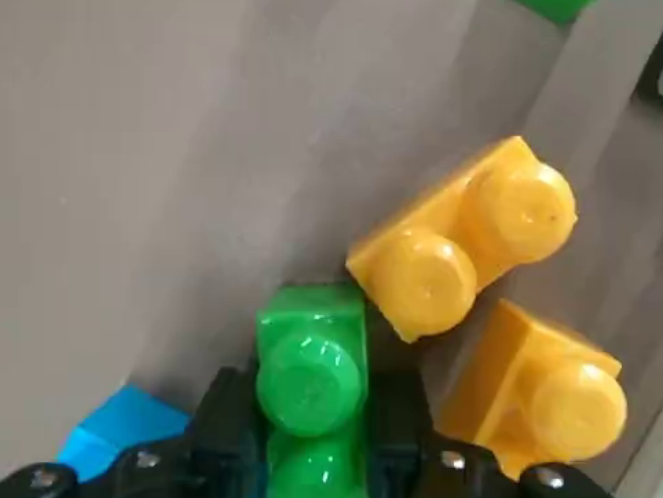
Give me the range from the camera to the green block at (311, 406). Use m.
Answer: 0.128
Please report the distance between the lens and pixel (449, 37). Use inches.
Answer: 7.1
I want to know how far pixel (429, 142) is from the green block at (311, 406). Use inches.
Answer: 4.0
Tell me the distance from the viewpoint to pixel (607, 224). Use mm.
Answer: 186
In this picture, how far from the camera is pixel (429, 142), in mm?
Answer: 186
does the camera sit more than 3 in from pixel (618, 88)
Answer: Yes
